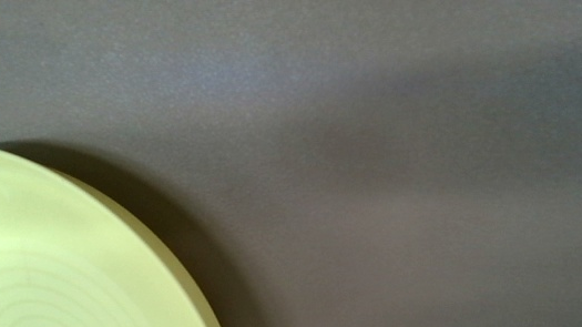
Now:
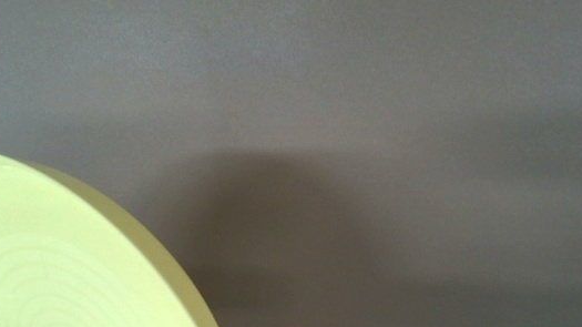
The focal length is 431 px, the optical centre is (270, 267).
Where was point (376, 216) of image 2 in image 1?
[264, 291]
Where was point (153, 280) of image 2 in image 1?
moved
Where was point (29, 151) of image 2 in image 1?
out of view
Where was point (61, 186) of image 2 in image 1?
moved
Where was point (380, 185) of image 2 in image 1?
[260, 236]
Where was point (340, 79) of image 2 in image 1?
[148, 47]
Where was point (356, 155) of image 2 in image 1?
[206, 186]
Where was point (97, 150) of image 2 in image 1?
out of view
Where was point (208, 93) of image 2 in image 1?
out of view
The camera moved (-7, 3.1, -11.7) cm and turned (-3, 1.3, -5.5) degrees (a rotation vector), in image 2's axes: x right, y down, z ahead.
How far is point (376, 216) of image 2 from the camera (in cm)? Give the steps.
Same point in image 1: (264, 291)
Lens distortion: small
Without the rotation = (264, 291) rotated by (3, -1.3, 5.5) degrees = (253, 267)
Disparity in x = 253 - 376 = -123 px
Pixels from centre = 253 - 270 = -17 px
Depth = (focal length * move right - pixels from centre * move ahead) / disparity = (431 * (-7) - (-17) * (-11.7)) / (-123) = (-3017 - 198.9) / (-123) = -3215.9 / (-123) = 26.1 cm
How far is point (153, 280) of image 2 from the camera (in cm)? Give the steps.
Same point in image 1: it moved, so can't triangulate
Depth by eye ≈ 15.3 cm
